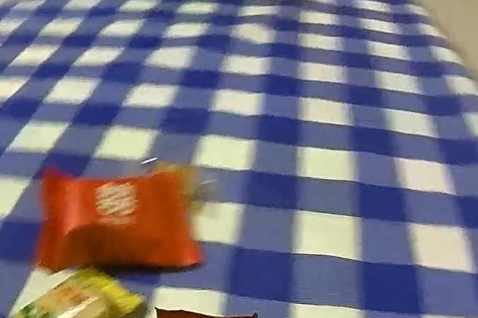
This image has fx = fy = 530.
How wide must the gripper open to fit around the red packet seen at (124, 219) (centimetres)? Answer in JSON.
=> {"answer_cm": 3.6}
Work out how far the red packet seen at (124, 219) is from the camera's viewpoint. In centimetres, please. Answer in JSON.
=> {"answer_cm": 21.0}
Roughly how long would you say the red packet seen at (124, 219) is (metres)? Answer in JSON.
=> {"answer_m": 0.061}
